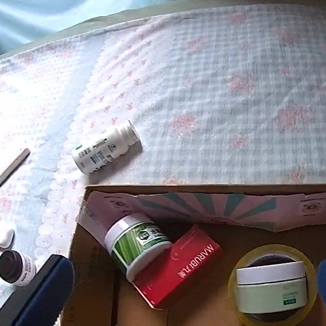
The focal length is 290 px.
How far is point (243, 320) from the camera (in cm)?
27.0
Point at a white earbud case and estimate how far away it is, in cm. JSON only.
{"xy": [2, 236], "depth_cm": 42.9}
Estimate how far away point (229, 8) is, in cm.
57.3
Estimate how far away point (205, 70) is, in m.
0.506
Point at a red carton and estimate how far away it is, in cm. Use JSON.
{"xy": [181, 267], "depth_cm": 31.3}
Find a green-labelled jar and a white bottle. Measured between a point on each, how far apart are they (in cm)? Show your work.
Green-labelled jar: pixel (136, 238), depth ~ 31.2 cm
White bottle: pixel (107, 146), depth ~ 43.0 cm
Difference in the image plane ~ 13.4 cm
Depth difference = 43.0 - 31.2 = 11.8 cm
Straight-line distance = sqrt(difference in the image plane**2 + depth difference**2) = sqrt(13.4**2 + 11.8**2) = 17.9 cm
